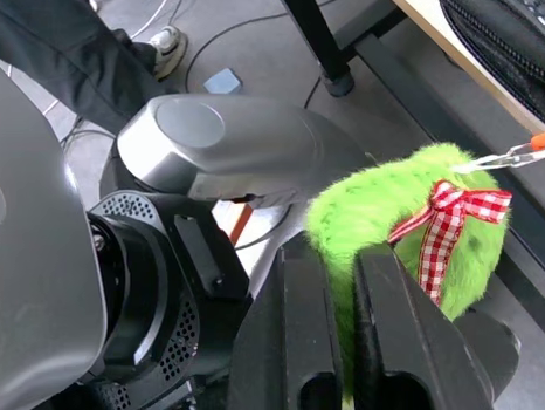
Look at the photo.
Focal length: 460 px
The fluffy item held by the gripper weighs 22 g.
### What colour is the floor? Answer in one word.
Grey

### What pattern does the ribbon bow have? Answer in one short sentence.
The ribbon has a red and white checked pattern.

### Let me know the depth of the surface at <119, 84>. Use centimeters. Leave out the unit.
93.4

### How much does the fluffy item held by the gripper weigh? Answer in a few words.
22 g

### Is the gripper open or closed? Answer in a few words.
Mostly closed, on something fluffy

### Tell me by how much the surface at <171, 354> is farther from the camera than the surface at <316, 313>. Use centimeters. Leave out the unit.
13.1

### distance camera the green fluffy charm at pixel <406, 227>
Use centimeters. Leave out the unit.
9.4

